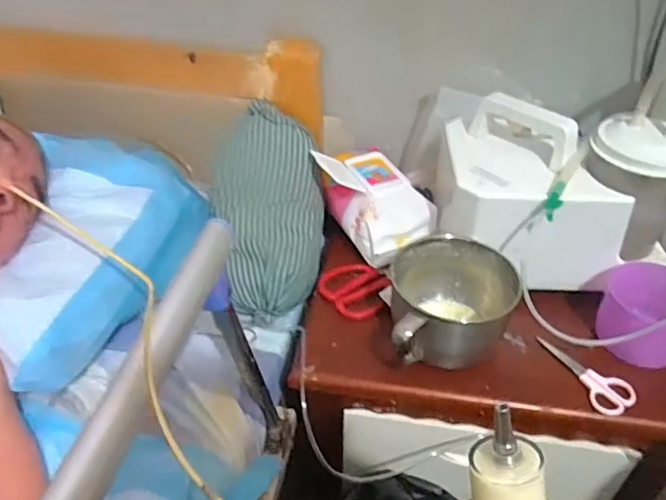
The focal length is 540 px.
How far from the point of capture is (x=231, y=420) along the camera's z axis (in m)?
0.614

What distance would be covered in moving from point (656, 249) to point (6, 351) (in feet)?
2.386

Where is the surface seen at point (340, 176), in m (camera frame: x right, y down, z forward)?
(0.011, -0.097, 0.711)

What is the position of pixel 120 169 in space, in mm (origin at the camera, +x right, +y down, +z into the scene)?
(-286, -108, 744)

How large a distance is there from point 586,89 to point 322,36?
40.3 centimetres

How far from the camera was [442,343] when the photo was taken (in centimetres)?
58.2

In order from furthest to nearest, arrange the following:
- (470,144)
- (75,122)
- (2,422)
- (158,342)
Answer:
(75,122) → (470,144) → (2,422) → (158,342)

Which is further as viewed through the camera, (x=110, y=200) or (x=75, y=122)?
(x=75, y=122)

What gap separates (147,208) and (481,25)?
507 millimetres

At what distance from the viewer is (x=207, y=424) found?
59.7 centimetres

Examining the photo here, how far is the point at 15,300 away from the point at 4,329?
1.15 inches

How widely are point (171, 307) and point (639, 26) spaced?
0.630 meters

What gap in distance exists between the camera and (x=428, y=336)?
580 millimetres

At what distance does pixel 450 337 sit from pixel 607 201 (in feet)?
0.792

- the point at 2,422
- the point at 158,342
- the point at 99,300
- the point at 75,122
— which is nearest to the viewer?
the point at 158,342

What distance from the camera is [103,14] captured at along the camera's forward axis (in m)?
0.787

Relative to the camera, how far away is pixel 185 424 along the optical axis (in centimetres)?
58.1

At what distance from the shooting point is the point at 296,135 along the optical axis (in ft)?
2.436

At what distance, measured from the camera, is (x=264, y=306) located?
0.710 meters

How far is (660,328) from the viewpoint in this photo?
56.5cm

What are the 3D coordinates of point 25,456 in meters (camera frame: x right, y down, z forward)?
(-0.294, 0.198, 0.533)

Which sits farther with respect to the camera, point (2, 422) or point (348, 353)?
point (348, 353)

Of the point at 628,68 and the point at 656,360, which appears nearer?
the point at 656,360
